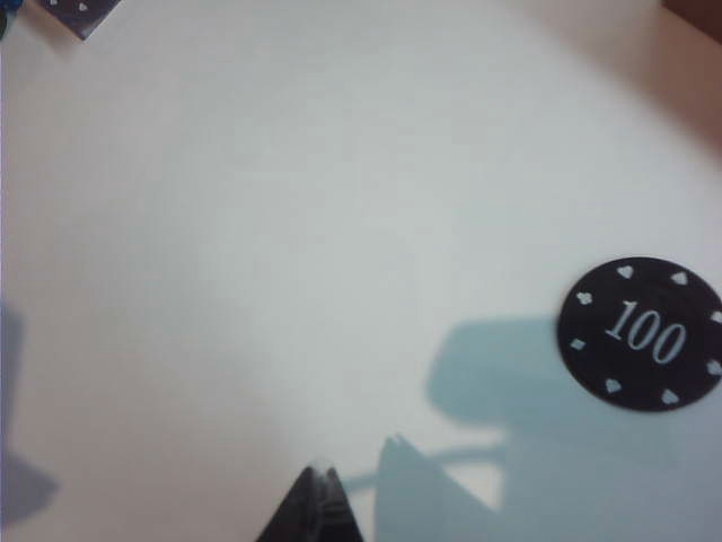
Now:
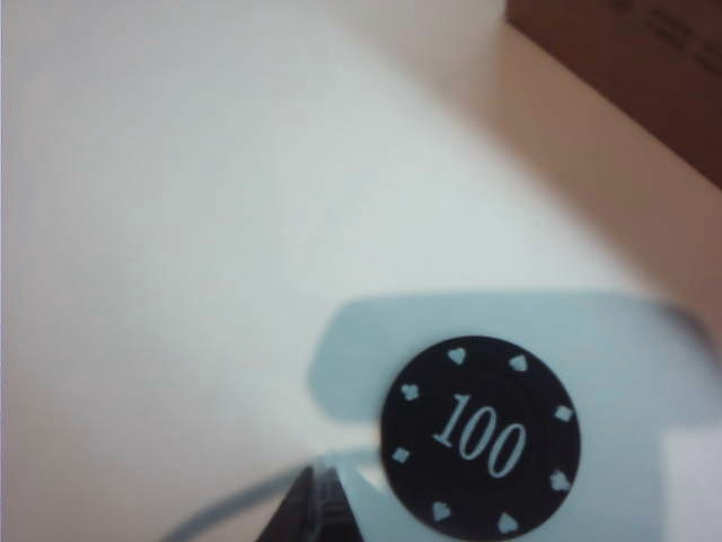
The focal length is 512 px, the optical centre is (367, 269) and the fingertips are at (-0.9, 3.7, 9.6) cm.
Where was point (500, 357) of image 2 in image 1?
[663, 273]
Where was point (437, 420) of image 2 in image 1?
[608, 320]
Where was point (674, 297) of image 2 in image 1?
out of view
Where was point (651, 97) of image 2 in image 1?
out of view
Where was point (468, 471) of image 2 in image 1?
[636, 358]
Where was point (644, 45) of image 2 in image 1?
out of view
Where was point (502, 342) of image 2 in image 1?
[664, 262]
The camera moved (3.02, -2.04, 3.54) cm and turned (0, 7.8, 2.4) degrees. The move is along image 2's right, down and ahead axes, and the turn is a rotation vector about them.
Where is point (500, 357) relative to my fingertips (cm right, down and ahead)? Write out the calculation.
Match in image 1: (663, 273)
Lens distortion: small
With the camera's turn undone = (663, 273) rotated by (0, -7.8, -2.4) degrees = (576, 263)
Parallax in y = 263 - 357 = -94 px
Pixels from centre = 263 - 269 = -6 px
Depth = (focal length × move down - pixels from centre × move ahead) / parallax = (512 × (-2.04) - (-6) × 3.54) / (-94) = (-1044.48 - (-21.24)) / (-94) = -1023.24 / (-94) = 10.9 cm
Right of the camera = (x - centre x) × depth / focal length = (500 - 367) × 10.9 / 512 = 2.8 cm
Down from the camera = (y - centre y) × depth / focal length = (357 - 269) × 10.9 / 512 = 1.9 cm
Offset = (right, down, depth) - fingertips = (2.8, 1.9, 10.9) - (-0.9, 3.7, 9.6) = (3.7, -1.8, 1.3) cm
Would closing now pinch that exact spot? no
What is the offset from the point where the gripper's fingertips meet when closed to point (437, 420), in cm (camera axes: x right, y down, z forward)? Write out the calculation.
Match in image 1: (608, 320)
Lens distortion: small
With the camera's turn undone = (608, 320) rotated by (0, -7.8, -2.4) degrees = (529, 309)
Parallax in y = 309 - 420 = -111 px
Pixels from centre = 309 - 269 = 40 px
Depth = (focal length × move down - pixels from centre × move ahead) / parallax = (512 × (-2.04) - 40 × 3.54) / (-111) = (-1044.48 - 141.6) / (-111) = -1186.08 / (-111) = 10.7 cm
Right of the camera = (x - centre x) × depth / focal length = (437 - 367) × 10.7 / 512 = 1.5 cm
Down from the camera = (y - centre y) × depth / focal length = (420 - 269) × 10.7 / 512 = 3.2 cm
Offset = (right, down, depth) - fingertips = (1.5, 3.2, 10.7) - (-0.9, 3.7, 9.6) = (2.4, -0.5, 1.1) cm
Would closing now pinch that exact spot? maybe
